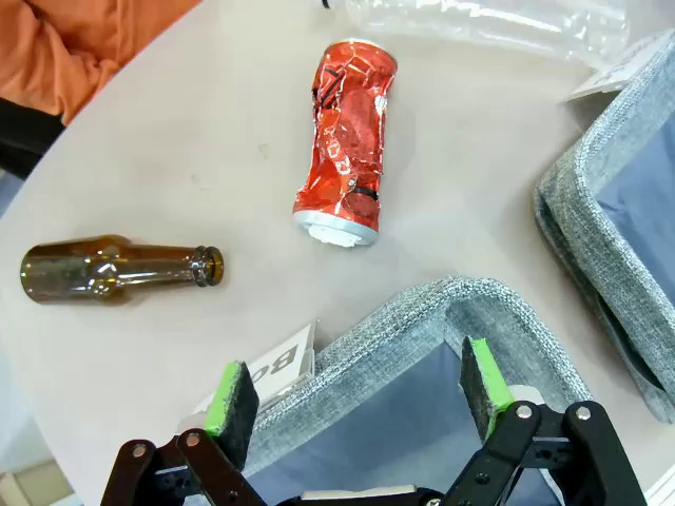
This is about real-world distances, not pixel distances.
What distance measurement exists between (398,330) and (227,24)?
30.0 cm

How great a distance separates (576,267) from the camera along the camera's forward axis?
0.700 feet

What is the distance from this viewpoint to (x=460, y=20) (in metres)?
0.258

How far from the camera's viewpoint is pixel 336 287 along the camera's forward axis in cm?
25.4

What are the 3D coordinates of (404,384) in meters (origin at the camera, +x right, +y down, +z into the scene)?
(0.043, 0.082, 0.237)

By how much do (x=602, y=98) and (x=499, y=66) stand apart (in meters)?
0.091

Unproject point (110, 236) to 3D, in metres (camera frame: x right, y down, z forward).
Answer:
(-0.167, -0.016, 0.246)

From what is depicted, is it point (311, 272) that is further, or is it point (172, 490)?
point (311, 272)

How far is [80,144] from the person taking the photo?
306mm

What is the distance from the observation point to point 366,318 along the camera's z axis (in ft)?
0.799

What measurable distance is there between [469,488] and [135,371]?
286mm

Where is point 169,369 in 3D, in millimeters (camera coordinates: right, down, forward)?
(-131, 86, 269)

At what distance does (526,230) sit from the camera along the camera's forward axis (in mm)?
237

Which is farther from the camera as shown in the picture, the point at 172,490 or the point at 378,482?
the point at 378,482

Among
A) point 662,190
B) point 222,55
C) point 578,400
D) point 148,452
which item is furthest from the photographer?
point 222,55

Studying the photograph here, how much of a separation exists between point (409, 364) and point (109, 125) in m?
0.333

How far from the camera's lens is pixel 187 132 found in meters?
0.285

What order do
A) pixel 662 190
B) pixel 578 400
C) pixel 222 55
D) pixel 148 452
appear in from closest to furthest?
pixel 148 452 → pixel 578 400 → pixel 662 190 → pixel 222 55

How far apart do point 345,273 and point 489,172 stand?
0.122 m

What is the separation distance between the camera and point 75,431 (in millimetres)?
281

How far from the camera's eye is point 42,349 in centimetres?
29.5

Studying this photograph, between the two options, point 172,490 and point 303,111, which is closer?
point 172,490

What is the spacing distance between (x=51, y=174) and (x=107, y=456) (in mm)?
286
